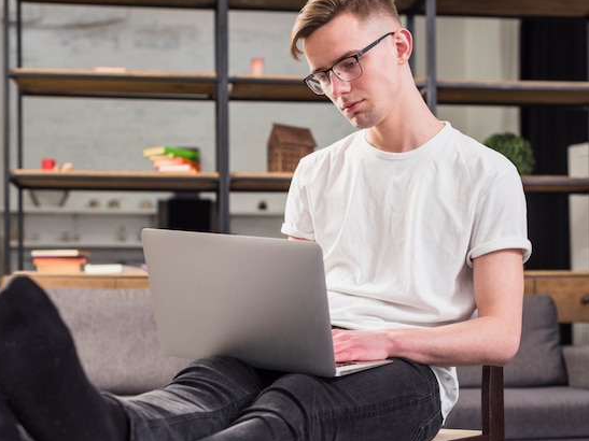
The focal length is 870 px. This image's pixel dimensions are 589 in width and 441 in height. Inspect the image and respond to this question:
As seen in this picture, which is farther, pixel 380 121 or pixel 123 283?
pixel 123 283

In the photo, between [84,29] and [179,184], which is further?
[84,29]

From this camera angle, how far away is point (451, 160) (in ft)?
5.56

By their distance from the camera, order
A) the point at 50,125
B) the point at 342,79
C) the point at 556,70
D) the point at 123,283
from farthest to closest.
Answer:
the point at 50,125 > the point at 556,70 > the point at 123,283 > the point at 342,79

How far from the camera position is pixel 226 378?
1.38 meters

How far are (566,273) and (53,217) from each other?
5901 mm

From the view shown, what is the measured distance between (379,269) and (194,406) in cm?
55

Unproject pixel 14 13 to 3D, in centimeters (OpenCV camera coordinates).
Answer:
(-262, -194, 814)

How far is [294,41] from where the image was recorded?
1668 millimetres

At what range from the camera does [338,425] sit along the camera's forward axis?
4.41ft

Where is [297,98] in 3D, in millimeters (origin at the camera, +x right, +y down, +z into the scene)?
(15, -577, 4101)

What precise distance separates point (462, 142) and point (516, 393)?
1.69 m

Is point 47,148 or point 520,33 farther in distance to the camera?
point 47,148

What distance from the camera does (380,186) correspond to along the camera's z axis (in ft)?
5.72

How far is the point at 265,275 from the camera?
1.35m

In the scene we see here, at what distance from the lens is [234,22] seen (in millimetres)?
8699

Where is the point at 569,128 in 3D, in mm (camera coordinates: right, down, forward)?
(1714, -575, 5433)

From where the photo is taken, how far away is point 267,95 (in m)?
4.07

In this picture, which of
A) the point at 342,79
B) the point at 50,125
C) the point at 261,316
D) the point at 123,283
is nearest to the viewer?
the point at 261,316

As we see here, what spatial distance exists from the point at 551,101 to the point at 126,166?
511 cm

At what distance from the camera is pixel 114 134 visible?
27.8ft

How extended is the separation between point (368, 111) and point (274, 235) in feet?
22.7

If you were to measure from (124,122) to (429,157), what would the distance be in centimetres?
710
